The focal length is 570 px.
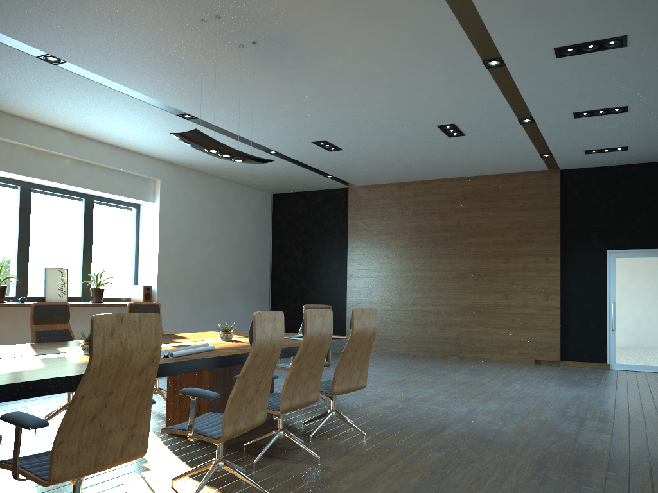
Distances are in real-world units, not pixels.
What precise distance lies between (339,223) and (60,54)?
25.3ft

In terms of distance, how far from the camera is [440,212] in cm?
1177

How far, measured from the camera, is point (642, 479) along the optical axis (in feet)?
12.8

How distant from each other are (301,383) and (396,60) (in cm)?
366

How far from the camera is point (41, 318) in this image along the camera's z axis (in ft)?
17.2

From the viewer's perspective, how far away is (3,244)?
846 centimetres

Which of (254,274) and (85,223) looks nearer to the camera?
(85,223)

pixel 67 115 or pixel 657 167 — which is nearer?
pixel 67 115

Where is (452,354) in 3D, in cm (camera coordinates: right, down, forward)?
(249, 166, 1151)

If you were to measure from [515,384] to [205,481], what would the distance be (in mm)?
5972

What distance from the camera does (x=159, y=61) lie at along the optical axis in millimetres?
6109

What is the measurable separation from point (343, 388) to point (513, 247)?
285 inches

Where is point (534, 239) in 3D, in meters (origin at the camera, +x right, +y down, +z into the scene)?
(3.94, -0.63, 10.88)

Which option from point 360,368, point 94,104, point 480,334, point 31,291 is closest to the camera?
point 360,368

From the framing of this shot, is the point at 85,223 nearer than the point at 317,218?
Yes

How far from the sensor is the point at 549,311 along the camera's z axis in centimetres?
1069

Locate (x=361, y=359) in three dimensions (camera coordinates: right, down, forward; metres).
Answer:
(0.29, 0.77, 5.03)

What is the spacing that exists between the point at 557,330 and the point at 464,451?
6872mm

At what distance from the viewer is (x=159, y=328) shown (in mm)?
2754

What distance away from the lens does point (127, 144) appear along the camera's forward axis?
9.54 m

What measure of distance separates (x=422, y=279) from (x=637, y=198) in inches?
166

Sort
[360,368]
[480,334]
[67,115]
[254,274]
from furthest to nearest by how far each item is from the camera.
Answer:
[254,274]
[480,334]
[67,115]
[360,368]

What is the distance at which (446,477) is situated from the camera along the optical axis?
12.7 feet
